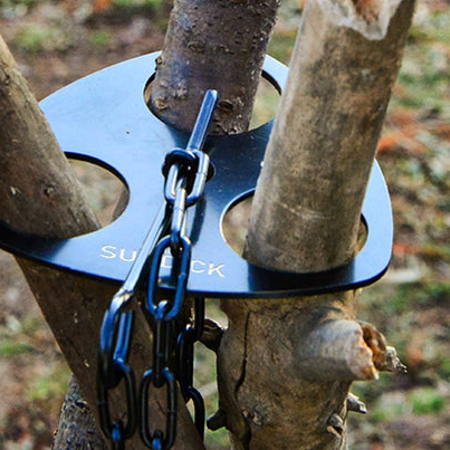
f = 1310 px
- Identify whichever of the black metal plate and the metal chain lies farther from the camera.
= black metal plate
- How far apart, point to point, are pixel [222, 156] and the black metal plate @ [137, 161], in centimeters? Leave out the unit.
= 3.4
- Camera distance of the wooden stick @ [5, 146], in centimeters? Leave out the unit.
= 41.9
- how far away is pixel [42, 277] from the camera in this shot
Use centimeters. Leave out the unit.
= 44.8
